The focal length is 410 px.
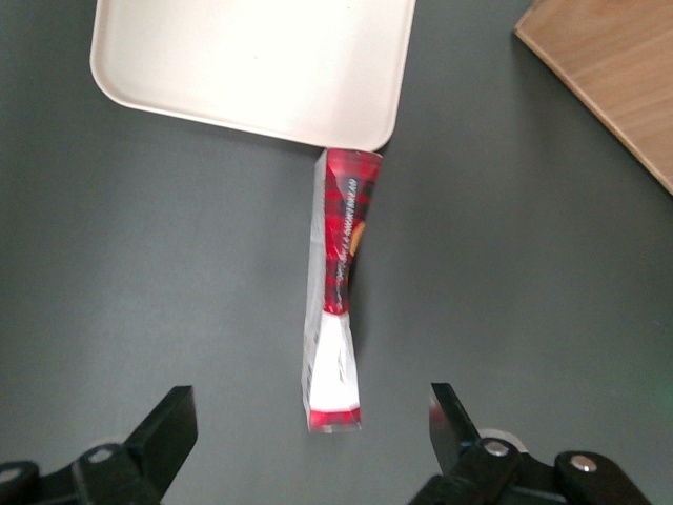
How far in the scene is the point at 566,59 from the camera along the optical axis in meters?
0.395

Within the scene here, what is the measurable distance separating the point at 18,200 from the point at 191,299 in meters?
0.164

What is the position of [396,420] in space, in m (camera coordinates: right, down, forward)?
(0.060, 0.170, 0.427)

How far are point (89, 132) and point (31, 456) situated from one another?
29.2 centimetres

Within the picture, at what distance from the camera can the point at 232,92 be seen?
0.365 metres

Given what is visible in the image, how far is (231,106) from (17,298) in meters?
0.250

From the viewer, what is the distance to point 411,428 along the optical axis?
431 mm

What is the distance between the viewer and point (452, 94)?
406mm

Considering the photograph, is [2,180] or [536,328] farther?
[536,328]

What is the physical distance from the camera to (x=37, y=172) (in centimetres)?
34.4

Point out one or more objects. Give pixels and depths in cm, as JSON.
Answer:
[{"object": "red cookie box", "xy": [334, 296], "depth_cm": 28.9}]

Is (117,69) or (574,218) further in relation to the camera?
(574,218)

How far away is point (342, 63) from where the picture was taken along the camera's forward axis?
38.1 centimetres

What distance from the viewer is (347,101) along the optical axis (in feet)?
1.260

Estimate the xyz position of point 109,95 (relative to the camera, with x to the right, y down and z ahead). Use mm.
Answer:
(-194, -137, 341)

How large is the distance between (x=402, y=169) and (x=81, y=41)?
30.2 centimetres

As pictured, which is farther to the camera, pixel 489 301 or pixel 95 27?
pixel 489 301

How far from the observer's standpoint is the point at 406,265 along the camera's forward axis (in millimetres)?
413
